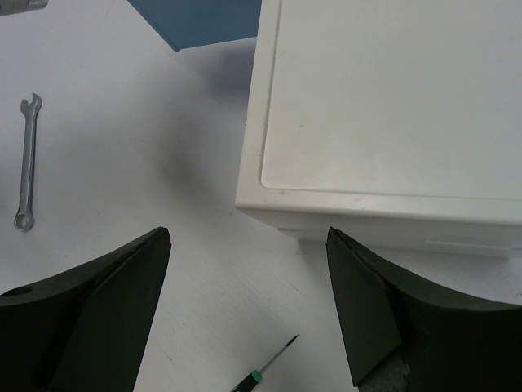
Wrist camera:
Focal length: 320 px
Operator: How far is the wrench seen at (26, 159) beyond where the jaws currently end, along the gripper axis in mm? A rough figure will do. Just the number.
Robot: 212
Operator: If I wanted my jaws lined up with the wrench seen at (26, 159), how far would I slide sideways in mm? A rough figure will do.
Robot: left: 295
